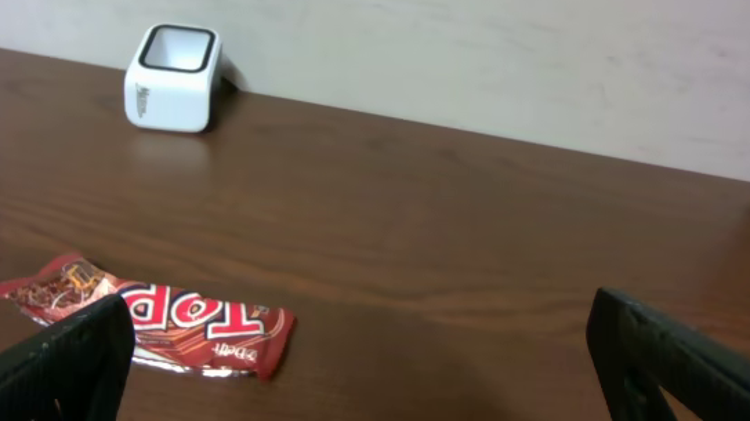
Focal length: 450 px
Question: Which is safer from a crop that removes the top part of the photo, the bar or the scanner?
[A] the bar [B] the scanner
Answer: [A] the bar

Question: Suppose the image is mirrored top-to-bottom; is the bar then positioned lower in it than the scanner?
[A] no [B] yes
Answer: [A] no

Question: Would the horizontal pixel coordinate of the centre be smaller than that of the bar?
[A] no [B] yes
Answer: [A] no

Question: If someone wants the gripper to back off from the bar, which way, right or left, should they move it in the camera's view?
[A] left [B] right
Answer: [B] right

